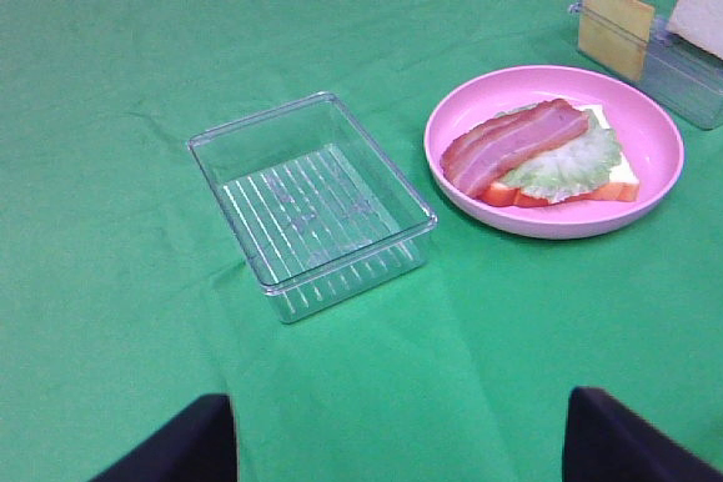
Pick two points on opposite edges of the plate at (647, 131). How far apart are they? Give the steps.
Real size ≈ 20.7 cm
Edge pixels: (426, 151), (683, 151)
Size in pixels = 683 - 426 = 257 px
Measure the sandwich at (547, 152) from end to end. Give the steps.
Real size ≈ 14.8 cm
Edge pixels: (441, 160), (621, 147)
Size in pixels = √((621 - 441)² + (160 - 147)²) = 180 px
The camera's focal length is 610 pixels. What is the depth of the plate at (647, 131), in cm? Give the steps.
Distance = focal length × real size / size in pixels = 610 × 20.7 / 257 = 49.1 cm
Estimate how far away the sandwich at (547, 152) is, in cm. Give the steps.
Distance = focal length × real size / size in pixels = 610 × 14.8 / 180 = 50.2 cm
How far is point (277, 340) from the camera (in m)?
0.431
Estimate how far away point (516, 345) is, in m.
0.420
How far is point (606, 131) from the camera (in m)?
0.522
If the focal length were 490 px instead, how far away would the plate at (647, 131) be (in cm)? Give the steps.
Distance = focal length × real size / size in pixels = 490 × 20.7 / 257 = 39.5 cm
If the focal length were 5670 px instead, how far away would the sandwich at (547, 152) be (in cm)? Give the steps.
Distance = focal length × real size / size in pixels = 5670 × 14.8 / 180 = 466.2 cm
